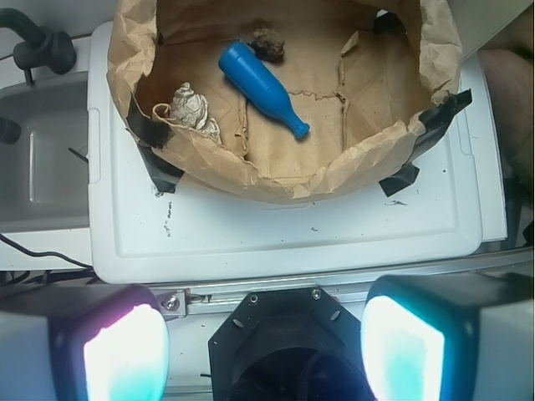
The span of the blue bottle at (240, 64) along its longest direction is 4.3 inches.
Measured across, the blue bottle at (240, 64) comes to 1.2 inches.
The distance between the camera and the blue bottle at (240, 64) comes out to 10.1 inches.
